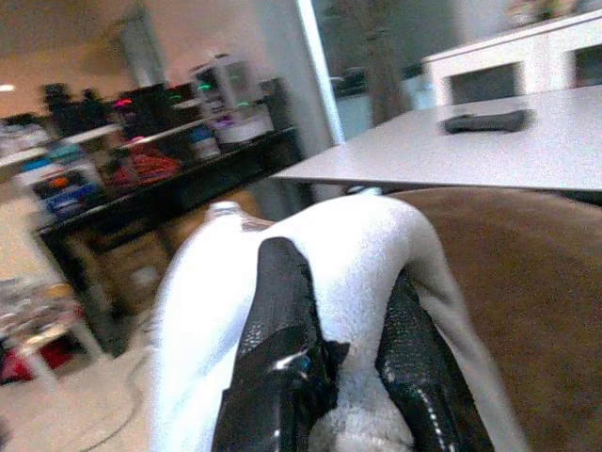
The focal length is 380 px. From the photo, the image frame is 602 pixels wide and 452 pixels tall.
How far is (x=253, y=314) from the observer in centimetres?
6.7

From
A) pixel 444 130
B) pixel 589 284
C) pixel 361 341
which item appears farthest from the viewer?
pixel 444 130

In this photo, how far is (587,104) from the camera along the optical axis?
0.84m

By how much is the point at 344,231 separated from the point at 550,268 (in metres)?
0.44

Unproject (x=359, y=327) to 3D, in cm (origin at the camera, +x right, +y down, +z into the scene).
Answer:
(0.9, 1.7, 6.2)

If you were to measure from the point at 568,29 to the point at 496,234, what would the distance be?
768mm

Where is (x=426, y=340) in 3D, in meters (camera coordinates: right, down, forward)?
(0.020, 0.019, 0.061)

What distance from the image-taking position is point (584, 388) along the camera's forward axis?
1.185 feet

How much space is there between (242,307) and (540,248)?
1.483 feet

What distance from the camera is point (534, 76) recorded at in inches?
40.59

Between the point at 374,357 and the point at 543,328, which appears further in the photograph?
the point at 543,328

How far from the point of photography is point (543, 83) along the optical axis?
1.02 m

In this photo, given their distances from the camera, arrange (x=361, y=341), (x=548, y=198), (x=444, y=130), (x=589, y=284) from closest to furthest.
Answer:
(x=361, y=341) → (x=589, y=284) → (x=548, y=198) → (x=444, y=130)

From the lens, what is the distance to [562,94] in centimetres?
98.0

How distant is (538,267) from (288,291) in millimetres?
457

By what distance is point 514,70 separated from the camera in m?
1.06

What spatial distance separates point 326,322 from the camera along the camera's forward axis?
62 millimetres

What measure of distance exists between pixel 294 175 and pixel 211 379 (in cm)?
92.7

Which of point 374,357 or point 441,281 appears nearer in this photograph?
point 374,357

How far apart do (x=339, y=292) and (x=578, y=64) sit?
3.897 feet

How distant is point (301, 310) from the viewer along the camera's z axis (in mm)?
62

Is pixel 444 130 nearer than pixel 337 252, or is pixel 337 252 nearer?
pixel 337 252

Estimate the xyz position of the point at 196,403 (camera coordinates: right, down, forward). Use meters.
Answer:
(-0.026, 0.045, 0.095)
